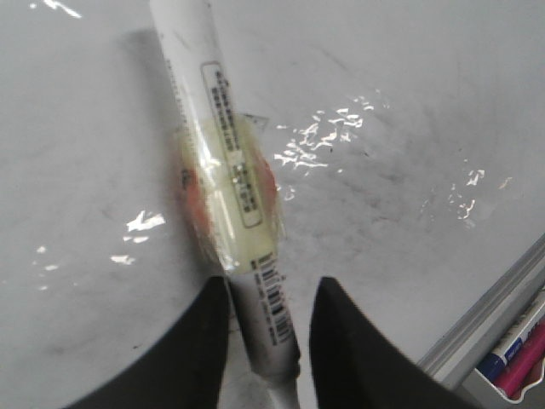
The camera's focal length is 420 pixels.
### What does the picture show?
A white pen-like marker with dark printing is seen close up above a shiny grey surface, near two dark gripper fingers.

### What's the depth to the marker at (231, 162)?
The distance between the lens and the marker at (231, 162) is 10.3 cm.

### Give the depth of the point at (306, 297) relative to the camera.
From the lens, the point at (306, 297) is about 15.4 cm away.

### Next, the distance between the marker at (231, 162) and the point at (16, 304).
Between the marker at (231, 162) and the point at (16, 304), the distance is 6.4 cm.

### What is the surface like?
It is a shiny grey surface with bright glints of reflected light.

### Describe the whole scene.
A white marker with dark printed labels runs down the view toward two dark gripper fingers at the bottom edge. Behind it is a small pale and reddish object on a shiny grey surface. At the lower right, some colourful pen-like items sit beyond a grey edge.

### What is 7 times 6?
7 times 6 is 42.

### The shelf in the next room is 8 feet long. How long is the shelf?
8 feet

